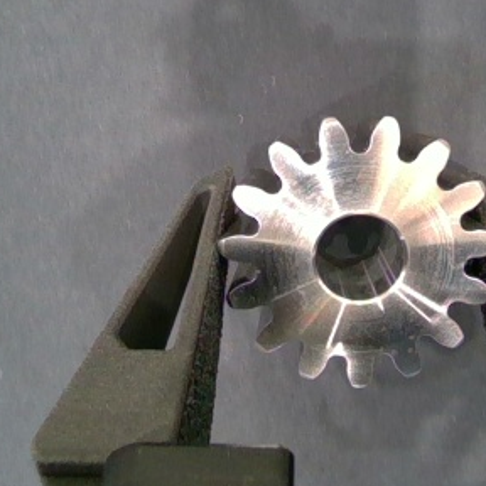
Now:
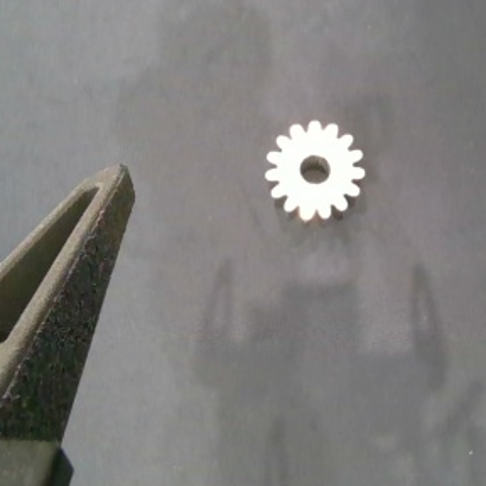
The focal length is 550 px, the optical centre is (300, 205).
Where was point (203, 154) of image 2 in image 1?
[96, 178]
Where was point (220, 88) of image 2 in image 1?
[98, 16]
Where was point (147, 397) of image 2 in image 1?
out of view
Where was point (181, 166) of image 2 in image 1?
[55, 209]
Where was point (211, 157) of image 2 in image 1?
[116, 183]
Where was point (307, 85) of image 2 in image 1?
out of view
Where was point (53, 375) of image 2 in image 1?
on the gripper
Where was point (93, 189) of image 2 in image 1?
on the gripper
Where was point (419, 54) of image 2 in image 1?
out of view
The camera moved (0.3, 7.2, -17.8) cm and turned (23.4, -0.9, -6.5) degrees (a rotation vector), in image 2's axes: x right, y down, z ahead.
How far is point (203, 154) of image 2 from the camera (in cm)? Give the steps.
Match in image 1: (96, 178)
Lens distortion: small
With the camera's turn undone = (96, 178) rotated by (-23.4, 0.9, 6.5) degrees = (86, 386)
Parallax in y = 386 - 154 = 232 px
Pixels from centre = 386 - 205 = 181 px
Depth = (focal length * move down - pixels from centre * move ahead) / parallax = (550 * 7.2 - 181 * (-17.8)) / 232 = (3960 - (-3221.8)) / 232 = 7181.8 / 232 = 31.0 cm
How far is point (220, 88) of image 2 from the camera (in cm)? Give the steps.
Match in image 1: (98, 16)
Lens distortion: small
With the camera's turn undone = (98, 16) rotated by (-23.4, 0.9, 6.5) degrees = (128, 228)
Parallax in y = 228 - 88 = 140 px
Pixels from centre = 228 - 205 = 23 px
Depth = (focal length * move down - pixels from centre * move ahead) / parallax = (550 * 7.2 - 23 * (-17.8)) / 140 = (3960 - (-409.4)) / 140 = 4369.4 / 140 = 31.2 cm
